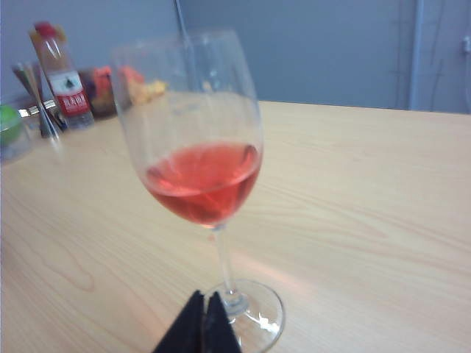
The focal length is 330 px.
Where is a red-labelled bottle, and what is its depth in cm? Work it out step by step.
Location: (62, 76)
Edges: (47, 80), (75, 70)
Apparent size = √((75 - 47)² + (80 - 70)²) = 30 px
Physical size ≈ 7.0 cm
Distance from the camera = focal length × physical size / apparent size = 330 × 7.0 / 30 = 77.0 cm
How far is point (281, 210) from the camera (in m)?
0.397
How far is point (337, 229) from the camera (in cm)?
35.2
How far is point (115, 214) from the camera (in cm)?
44.9
